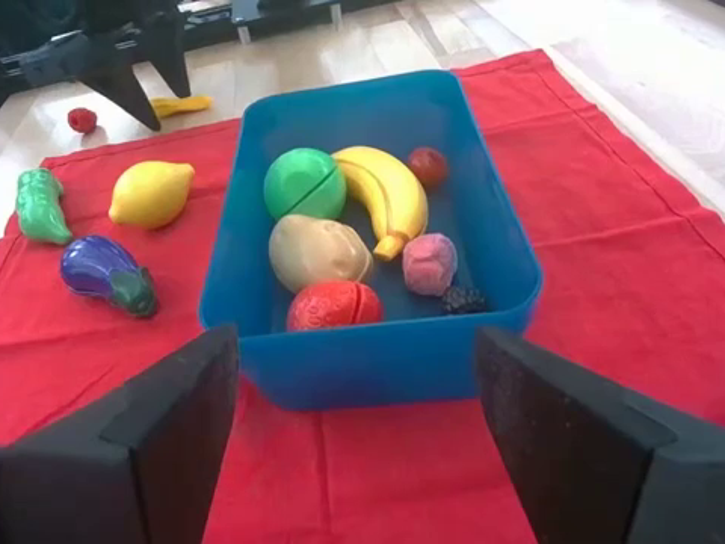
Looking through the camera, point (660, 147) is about 0.322 m away.
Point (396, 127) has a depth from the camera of 0.310 m.
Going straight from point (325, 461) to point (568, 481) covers 0.142 m.
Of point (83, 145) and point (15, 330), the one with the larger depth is point (83, 145).
